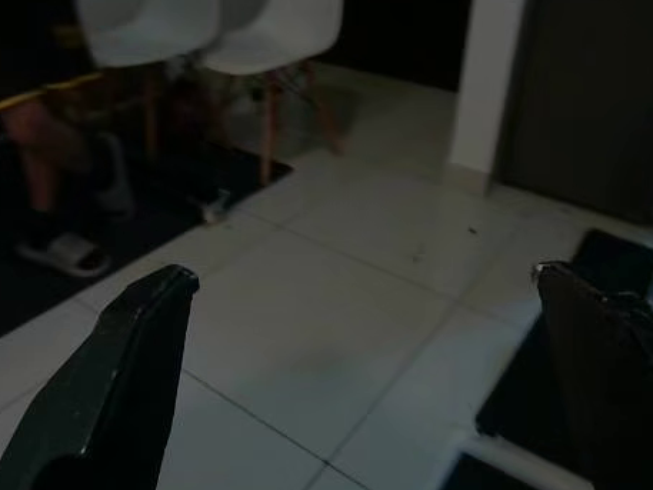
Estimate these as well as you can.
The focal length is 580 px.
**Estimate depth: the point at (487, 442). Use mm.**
1010 millimetres

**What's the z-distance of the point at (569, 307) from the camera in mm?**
100 millimetres

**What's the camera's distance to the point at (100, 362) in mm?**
79 millimetres

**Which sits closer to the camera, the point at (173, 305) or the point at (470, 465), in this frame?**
the point at (173, 305)

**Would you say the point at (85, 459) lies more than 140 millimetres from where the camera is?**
no

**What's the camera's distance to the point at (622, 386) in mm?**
83 millimetres

